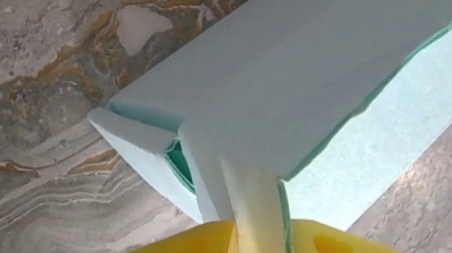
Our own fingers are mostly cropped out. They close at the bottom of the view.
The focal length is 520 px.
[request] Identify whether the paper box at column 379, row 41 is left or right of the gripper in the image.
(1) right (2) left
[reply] 1
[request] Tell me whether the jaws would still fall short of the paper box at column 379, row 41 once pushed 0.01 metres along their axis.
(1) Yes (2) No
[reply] 1
